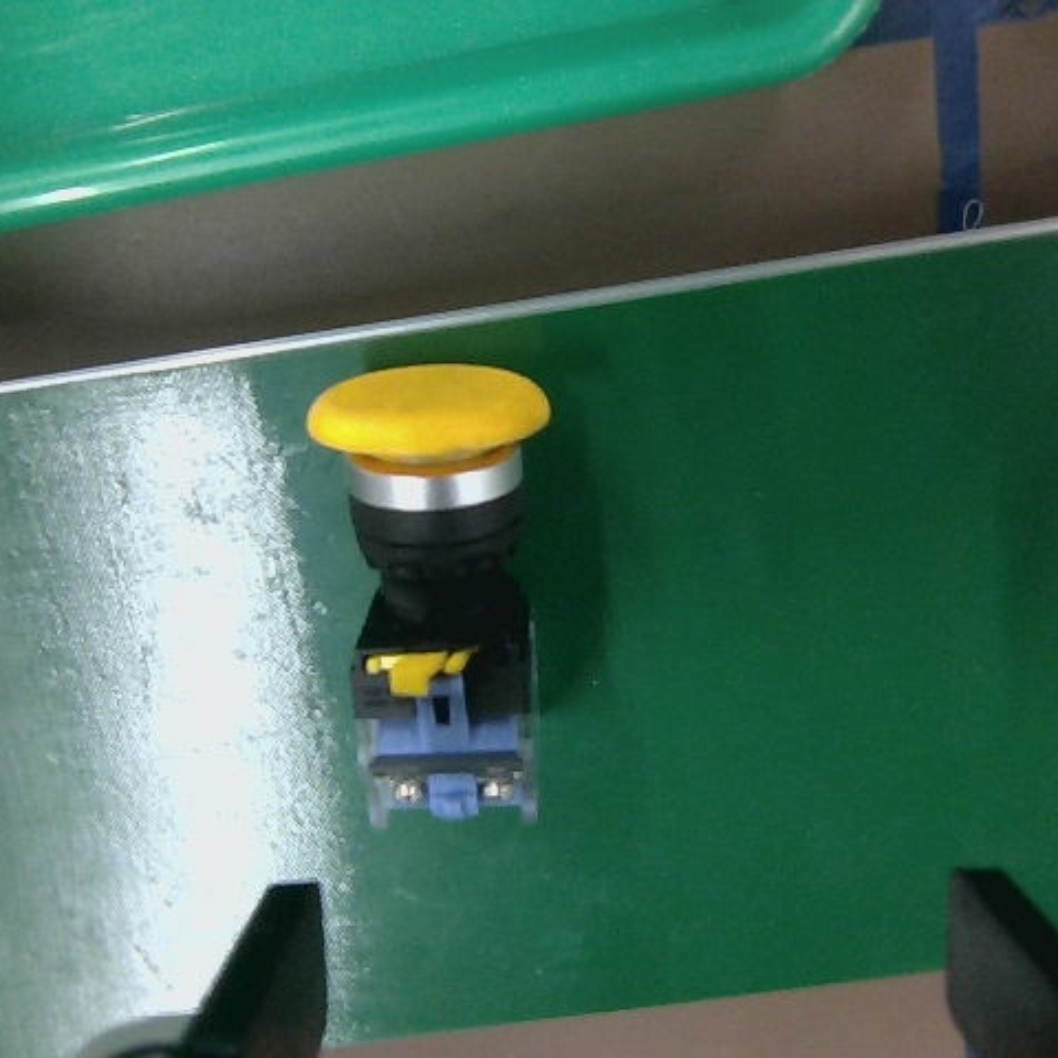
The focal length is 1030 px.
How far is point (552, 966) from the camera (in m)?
0.22
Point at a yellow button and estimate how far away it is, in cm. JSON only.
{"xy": [433, 413], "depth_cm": 16.2}
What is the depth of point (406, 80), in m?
0.23
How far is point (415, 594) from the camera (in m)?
0.17
